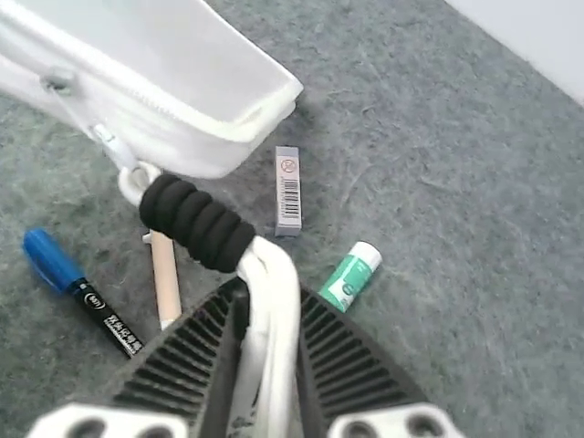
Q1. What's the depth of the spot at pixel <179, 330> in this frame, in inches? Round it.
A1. 4 inches

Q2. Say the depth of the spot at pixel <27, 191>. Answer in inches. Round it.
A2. 10 inches

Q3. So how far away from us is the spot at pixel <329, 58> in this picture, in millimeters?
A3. 347 millimeters

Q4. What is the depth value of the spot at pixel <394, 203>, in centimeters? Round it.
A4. 30 centimeters

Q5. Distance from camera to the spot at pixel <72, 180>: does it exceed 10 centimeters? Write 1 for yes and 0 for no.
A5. 1

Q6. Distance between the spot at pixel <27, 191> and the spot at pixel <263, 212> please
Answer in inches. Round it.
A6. 6 inches

